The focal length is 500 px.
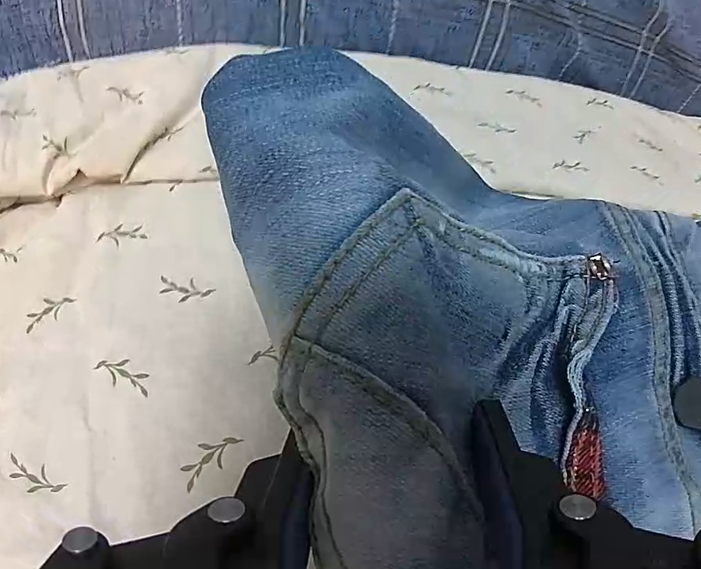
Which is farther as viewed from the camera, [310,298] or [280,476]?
[310,298]

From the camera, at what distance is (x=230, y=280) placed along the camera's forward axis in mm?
220

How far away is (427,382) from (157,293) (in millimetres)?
145

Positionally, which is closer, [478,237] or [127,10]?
[478,237]

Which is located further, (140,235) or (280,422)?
(140,235)

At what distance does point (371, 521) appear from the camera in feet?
0.320

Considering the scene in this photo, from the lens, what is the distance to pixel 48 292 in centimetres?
20.2

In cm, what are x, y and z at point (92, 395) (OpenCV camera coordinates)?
(-10.6, 4.4, 17.9)

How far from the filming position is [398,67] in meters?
0.318

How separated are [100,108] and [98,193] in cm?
5.7

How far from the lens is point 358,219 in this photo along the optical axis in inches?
4.79

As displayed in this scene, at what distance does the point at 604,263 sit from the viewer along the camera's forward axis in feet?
0.517

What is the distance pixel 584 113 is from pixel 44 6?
0.398 meters

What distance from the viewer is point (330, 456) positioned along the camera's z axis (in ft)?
0.340

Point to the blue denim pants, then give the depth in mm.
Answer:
[397,252], 122 mm

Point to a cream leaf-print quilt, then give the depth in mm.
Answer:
(19, 317), 192 mm

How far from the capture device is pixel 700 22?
324 mm

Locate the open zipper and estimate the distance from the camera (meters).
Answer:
(586, 349), 0.137 meters

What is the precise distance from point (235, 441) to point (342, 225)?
0.335 feet

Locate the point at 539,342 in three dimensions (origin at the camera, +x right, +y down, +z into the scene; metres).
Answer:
(0.055, 0.017, 0.135)
